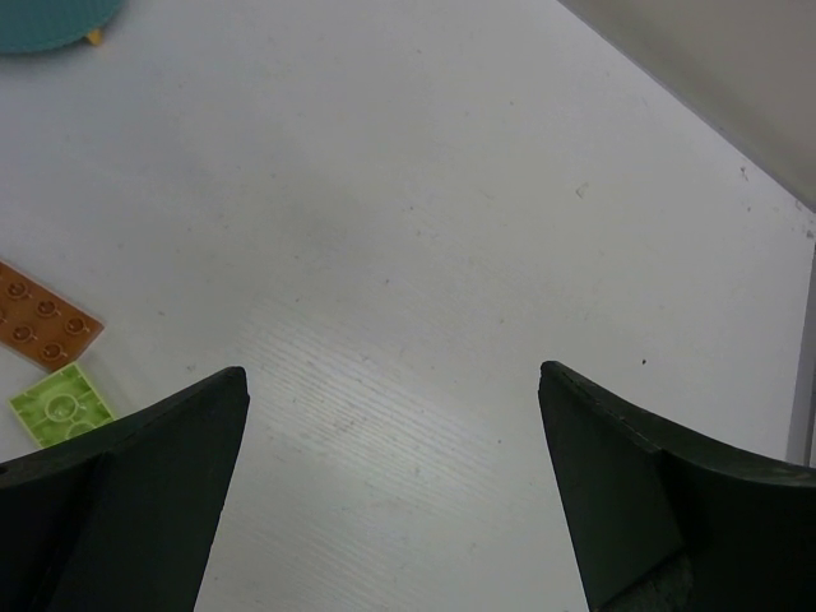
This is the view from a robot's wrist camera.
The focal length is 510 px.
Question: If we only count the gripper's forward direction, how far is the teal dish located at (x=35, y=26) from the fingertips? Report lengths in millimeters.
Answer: Roughly 209mm

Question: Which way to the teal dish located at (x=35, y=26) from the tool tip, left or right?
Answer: Left

